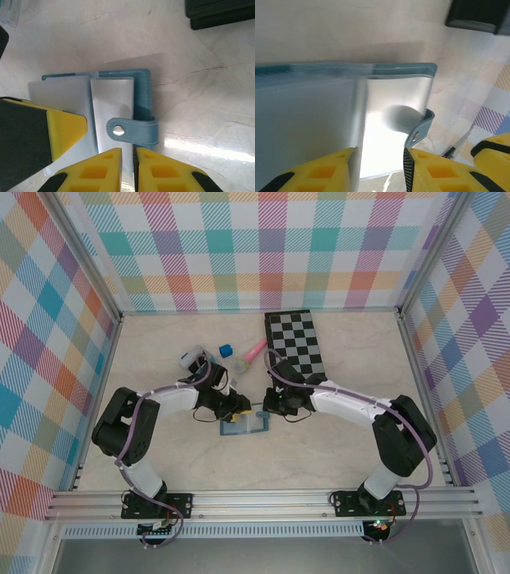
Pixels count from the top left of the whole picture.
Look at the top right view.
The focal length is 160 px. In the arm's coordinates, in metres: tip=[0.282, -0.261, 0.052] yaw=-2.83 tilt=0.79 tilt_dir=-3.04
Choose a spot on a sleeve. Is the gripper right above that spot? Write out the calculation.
Sleeve: at (390, 100)
Spot straight below the gripper: (359, 136)
Error right in the picture ≈ 0.025 m
Error up in the picture ≈ 0.019 m
Picture right, in the arm's axes = (cos(yaw), sin(yaw)) = (cos(-2.83), sin(-2.83)) = (-0.952, -0.307)
Picture up, in the arm's axes = (-sin(yaw), cos(yaw)) = (0.307, -0.952)
Move = error right * picture right + error up * picture up = 0.025 * (-0.952, -0.307) + 0.019 * (0.307, -0.952) = (-0.018, -0.026) m
New position = tip + move = (0.282, -0.261) + (-0.018, -0.026) = (0.264, -0.287) m
Length of the move = sqrt((-0.018)^2 + (-0.026)^2) = 0.032 m
Lined up (within 0.02 m)? 0.032 >= 0.02, so no
